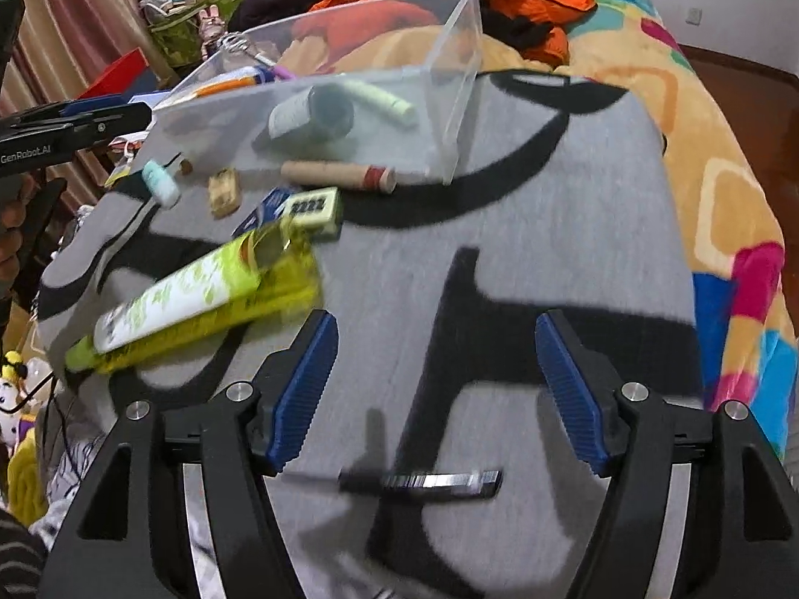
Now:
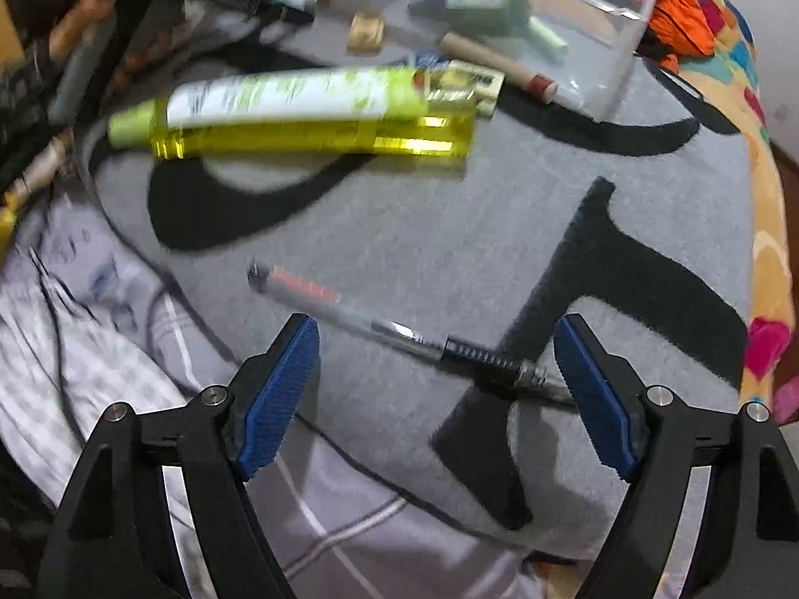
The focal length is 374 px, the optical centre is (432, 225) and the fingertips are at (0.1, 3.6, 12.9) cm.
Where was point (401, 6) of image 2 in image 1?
[247, 148]
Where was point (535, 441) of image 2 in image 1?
[455, 534]
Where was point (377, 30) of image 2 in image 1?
[230, 186]
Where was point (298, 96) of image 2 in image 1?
[168, 303]
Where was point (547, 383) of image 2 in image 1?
[447, 486]
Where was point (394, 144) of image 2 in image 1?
[261, 307]
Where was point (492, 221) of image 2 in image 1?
[359, 347]
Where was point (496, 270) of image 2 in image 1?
[374, 393]
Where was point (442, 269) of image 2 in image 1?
[327, 409]
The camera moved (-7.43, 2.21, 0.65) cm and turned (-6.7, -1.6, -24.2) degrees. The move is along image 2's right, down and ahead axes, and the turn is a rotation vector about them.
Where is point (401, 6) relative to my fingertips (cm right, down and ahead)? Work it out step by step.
Match in image 1: (247, 148)
Lens distortion: too large to triangulate
Estimated depth ~ 24.2 cm
Right of the camera ~ -2.3 cm
Down from the camera ~ -16.1 cm
Offset = (right, down, depth) - fingertips = (-2.3, -16.1, 24.2) - (0.1, 3.6, 12.9) = (-2.4, -19.7, 11.3) cm
Between the fingers? no
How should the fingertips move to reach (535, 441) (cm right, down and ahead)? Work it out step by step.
Match in image 1: (455, 534)
Lens distortion: too large to triangulate
Estimated depth ~ 11.8 cm
Right of the camera ~ 3.8 cm
Down from the camera ~ 8.0 cm
Offset = (right, down, depth) - fingertips = (3.8, 8.0, 11.8) - (0.1, 3.6, 12.9) = (3.7, 4.4, -1.1) cm
Between the fingers? no
